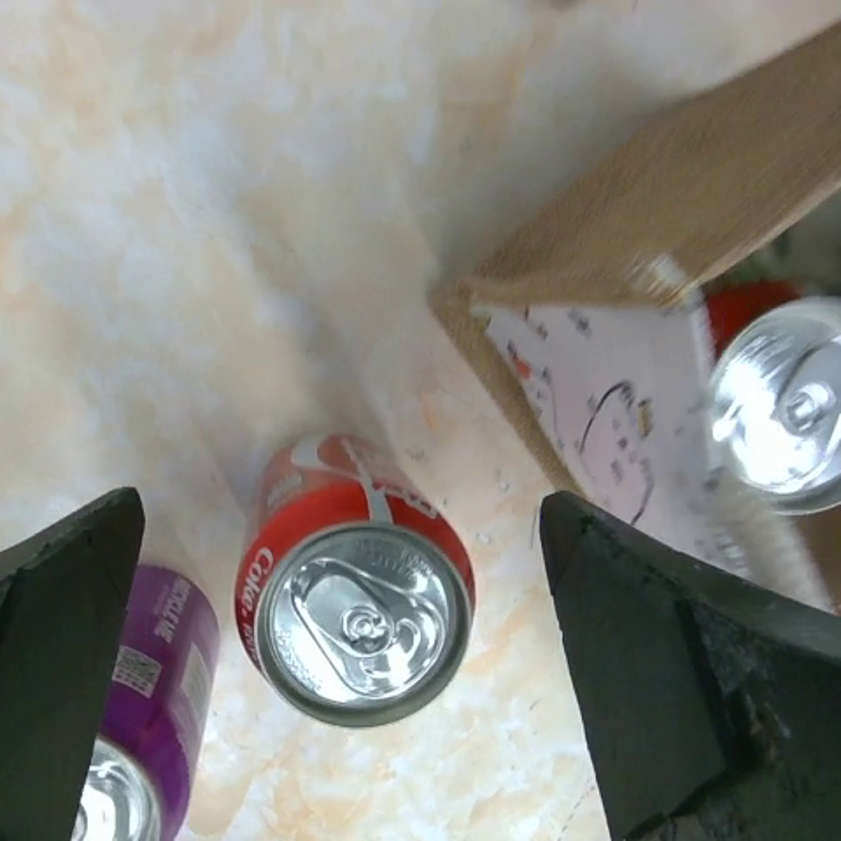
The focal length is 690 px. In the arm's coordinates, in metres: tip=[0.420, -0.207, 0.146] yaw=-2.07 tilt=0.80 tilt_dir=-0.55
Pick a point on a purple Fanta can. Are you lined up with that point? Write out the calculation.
Purple Fanta can: at (148, 743)
Where the gripper would land, going straight down: (338, 485)
Offset right in the picture ≈ -0.050 m
Offset up in the picture ≈ -0.066 m
Picture right, in the arm's axes = (cos(yaw), sin(yaw)) = (cos(-2.07), sin(-2.07)) = (-0.479, -0.878)
Picture up, in the arm's axes = (-sin(yaw), cos(yaw)) = (0.878, -0.479)
Move = offset right × picture right + offset up × picture up = -0.050 × (-0.479, -0.878) + (-0.066) × (0.878, -0.479) = (-0.034, 0.076) m
Goal = tip + move = (0.420, -0.207) + (-0.034, 0.076) = (0.386, -0.131) m
Distance to move = √((-0.034)² + 0.076²) = 0.083 m
Lined up (within 0.02 m)? 0.083 ≥ 0.02, so no
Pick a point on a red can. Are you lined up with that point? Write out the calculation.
Red can: at (354, 582)
Where the gripper would land, going straight down: (338, 485)
Offset right in the picture ≈ 0.003 m
Offset up in the picture ≈ -0.022 m
Picture right, in the arm's axes = (cos(yaw), sin(yaw)) = (cos(-2.07), sin(-2.07)) = (-0.479, -0.878)
Picture up, in the arm's axes = (-sin(yaw), cos(yaw)) = (0.878, -0.479)
Move = offset right × picture right + offset up × picture up = 0.003 × (-0.479, -0.878) + (-0.022) × (0.878, -0.479) = (-0.021, 0.008) m
Goal = tip + move = (0.420, -0.207) + (-0.021, 0.008) = (0.399, -0.199) m
Distance to move = √((-0.021)² + 0.008²) = 0.022 m
Lined up (within 0.02 m)? 0.022 ≥ 0.02, so no
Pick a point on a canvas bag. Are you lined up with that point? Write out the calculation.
Canvas bag: at (717, 176)
Where the gripper would land, going straight down: (338, 485)
Offset right in the picture ≈ 0.088 m
Offset up in the picture ≈ 0.074 m
Picture right, in the arm's axes = (cos(yaw), sin(yaw)) = (cos(-2.07), sin(-2.07)) = (-0.479, -0.878)
Picture up, in the arm's axes = (-sin(yaw), cos(yaw)) = (0.878, -0.479)
Move = offset right × picture right + offset up × picture up = 0.088 × (-0.479, -0.878) + 0.074 × (0.878, -0.479) = (0.023, -0.113) m
Goal = tip + move = (0.420, -0.207) + (0.023, -0.113) = (0.443, -0.320) m
Distance to move = √(0.023² + (-0.113)²) = 0.115 m
Lined up (within 0.02 m)? 0.115 ≥ 0.02, so no
